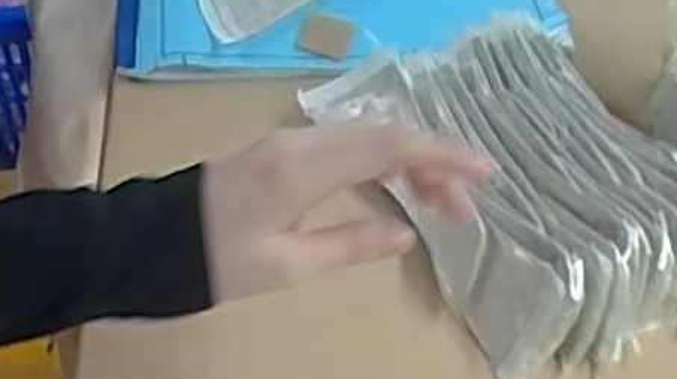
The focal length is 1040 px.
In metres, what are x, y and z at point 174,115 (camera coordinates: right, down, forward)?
(-0.104, -0.047, 0.655)

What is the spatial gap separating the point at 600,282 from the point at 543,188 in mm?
70

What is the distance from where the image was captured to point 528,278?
1.727 ft

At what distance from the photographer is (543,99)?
60.6 centimetres

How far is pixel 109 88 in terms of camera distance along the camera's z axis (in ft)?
2.020

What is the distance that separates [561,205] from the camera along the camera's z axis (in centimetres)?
55.5

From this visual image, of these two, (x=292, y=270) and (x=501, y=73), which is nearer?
(x=292, y=270)

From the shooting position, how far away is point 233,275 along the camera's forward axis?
0.415m

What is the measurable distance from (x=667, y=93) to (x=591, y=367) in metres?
0.191

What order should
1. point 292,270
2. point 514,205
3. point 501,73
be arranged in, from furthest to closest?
point 501,73 → point 514,205 → point 292,270

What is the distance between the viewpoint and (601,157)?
58.1 cm

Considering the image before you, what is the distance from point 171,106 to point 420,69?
0.520 ft

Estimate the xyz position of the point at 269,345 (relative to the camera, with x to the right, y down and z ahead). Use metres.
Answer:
(-0.036, 0.080, 0.532)

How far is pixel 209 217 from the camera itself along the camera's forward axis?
0.416 m

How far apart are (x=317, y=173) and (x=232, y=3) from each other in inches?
11.49

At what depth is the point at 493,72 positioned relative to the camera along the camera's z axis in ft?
2.016

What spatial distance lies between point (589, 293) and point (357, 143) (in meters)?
0.177

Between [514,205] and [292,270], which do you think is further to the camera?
[514,205]

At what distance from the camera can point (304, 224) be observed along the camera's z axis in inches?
16.62

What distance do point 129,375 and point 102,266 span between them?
0.124 meters

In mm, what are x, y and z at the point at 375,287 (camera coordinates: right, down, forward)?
(19, 51, 548)

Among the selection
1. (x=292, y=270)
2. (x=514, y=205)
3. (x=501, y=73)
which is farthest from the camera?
(x=501, y=73)

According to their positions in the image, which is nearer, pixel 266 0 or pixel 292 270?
pixel 292 270
